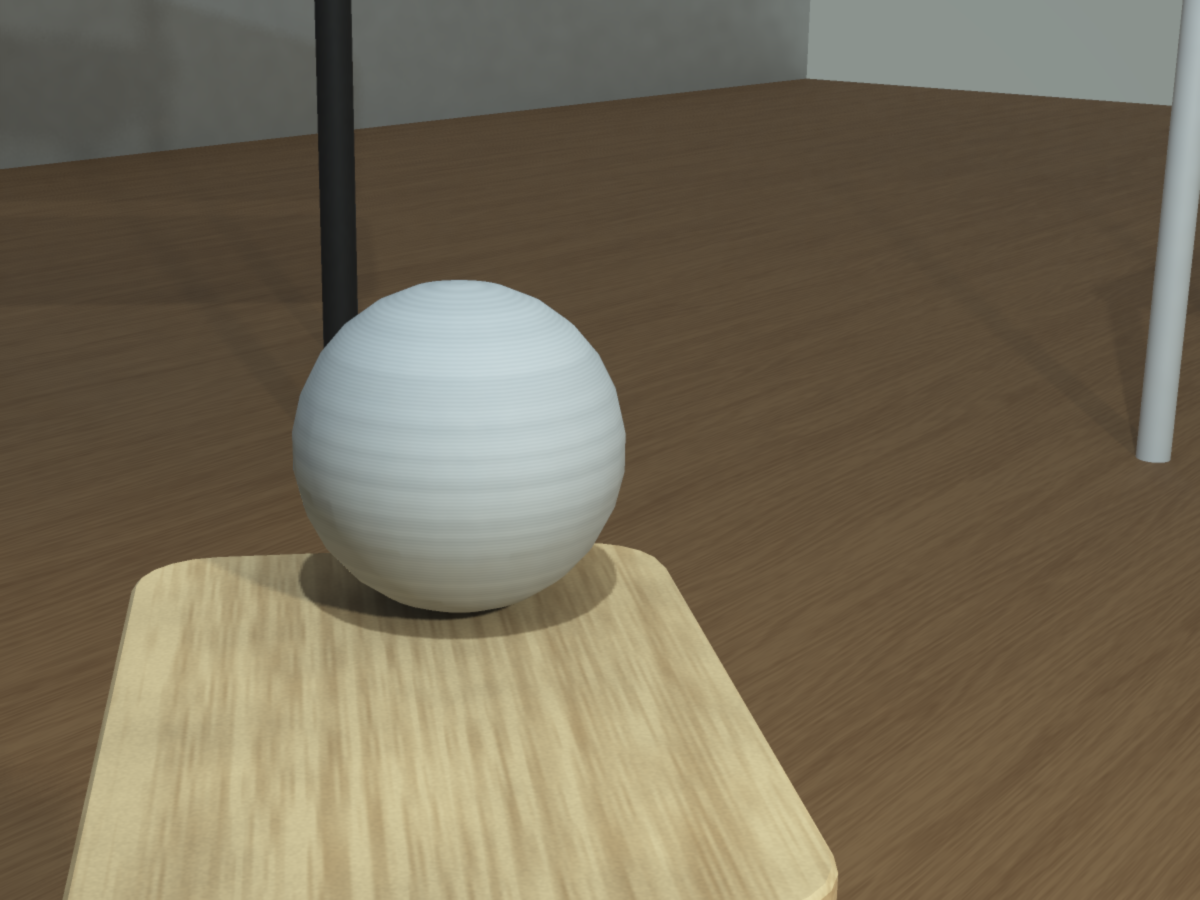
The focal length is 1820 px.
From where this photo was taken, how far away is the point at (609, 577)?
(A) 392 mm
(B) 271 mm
A
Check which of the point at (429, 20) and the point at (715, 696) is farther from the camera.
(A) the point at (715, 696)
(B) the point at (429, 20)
B
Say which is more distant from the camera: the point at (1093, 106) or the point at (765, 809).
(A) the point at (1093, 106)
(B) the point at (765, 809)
A
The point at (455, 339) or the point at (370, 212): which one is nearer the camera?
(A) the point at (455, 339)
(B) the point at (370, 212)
A
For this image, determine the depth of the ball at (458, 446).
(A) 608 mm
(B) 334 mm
B
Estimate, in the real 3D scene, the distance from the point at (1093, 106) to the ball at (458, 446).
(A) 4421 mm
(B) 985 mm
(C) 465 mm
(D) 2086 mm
A
